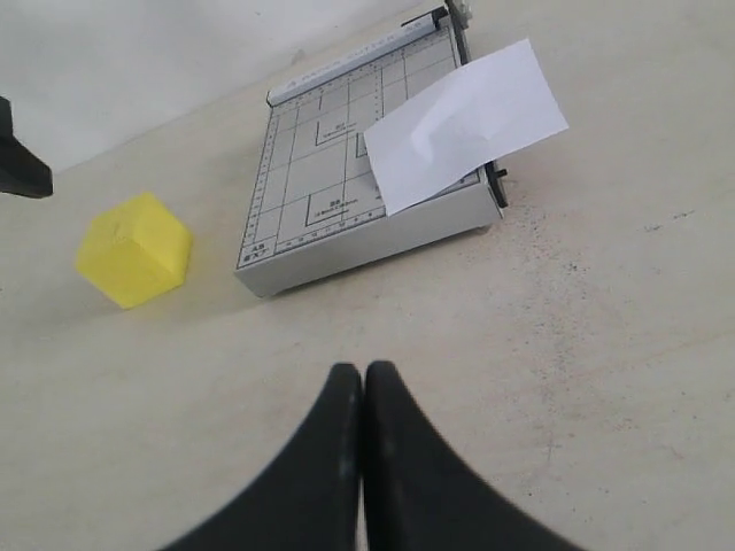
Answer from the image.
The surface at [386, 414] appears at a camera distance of 9.3 centimeters.
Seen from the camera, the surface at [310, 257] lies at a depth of 37.0 centimeters.
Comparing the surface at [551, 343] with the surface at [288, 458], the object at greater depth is the surface at [551, 343].
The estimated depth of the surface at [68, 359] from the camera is 47.8 centimeters.
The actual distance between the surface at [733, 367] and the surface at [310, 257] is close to 23.5 centimeters.
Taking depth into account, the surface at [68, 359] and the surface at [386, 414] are 46.5 centimeters apart.
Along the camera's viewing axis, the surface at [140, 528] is 32.9 centimeters out.
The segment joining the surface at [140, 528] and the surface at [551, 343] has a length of 25.4 centimeters.
